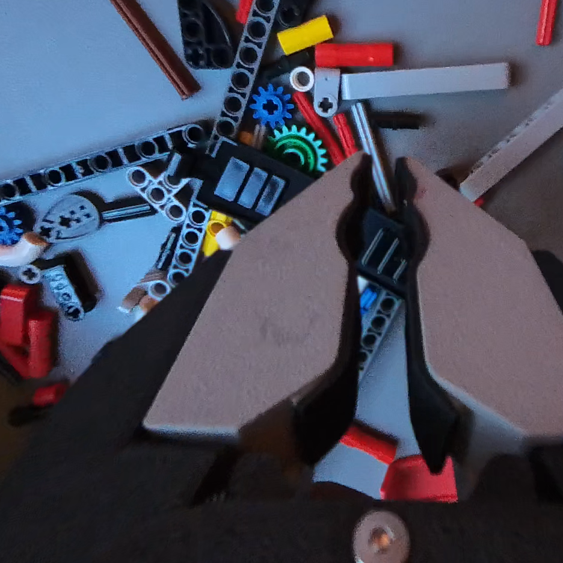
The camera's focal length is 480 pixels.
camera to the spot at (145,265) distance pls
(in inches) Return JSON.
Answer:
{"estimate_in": 7.5}
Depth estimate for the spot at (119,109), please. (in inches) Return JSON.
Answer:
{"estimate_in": 6.6}
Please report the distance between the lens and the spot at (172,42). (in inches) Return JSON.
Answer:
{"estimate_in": 6.1}
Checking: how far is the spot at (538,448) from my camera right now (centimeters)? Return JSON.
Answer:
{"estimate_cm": 6.1}
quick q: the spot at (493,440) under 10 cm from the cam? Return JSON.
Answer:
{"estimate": true}
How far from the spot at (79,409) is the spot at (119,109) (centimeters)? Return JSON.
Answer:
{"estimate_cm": 11.9}
